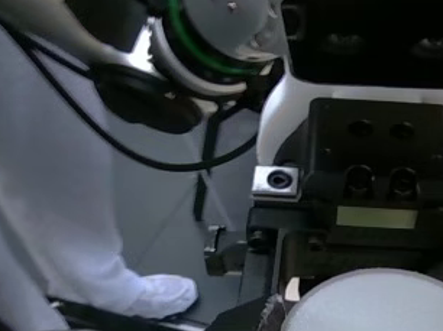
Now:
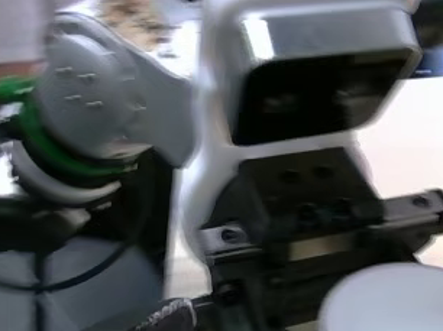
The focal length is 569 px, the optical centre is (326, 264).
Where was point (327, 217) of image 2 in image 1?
[389, 187]
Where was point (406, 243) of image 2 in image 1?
out of view
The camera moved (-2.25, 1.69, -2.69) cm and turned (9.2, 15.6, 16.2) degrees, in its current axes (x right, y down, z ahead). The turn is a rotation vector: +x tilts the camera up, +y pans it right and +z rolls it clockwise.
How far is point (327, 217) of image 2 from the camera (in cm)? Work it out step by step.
Match in image 1: (389, 187)
Lens distortion: small
With the camera's turn undone = (389, 187) rotated by (-9.2, -15.6, -16.2) degrees = (224, 285)
Disparity in x = 224 - 327 = -103 px
Pixels from centre = 224 - 326 = -102 px
Depth = (focal length * move right - pixels from centre * move ahead) / disparity = (569 * (-2.25) - (-102) * (-2.69)) / (-103) = (-1280.25 - 274.38) / (-103) = -1554.63 / (-103) = 15.1 cm
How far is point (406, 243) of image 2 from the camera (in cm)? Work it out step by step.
Match in image 1: out of view, so can't triangulate
Depth ~ 17.3 cm
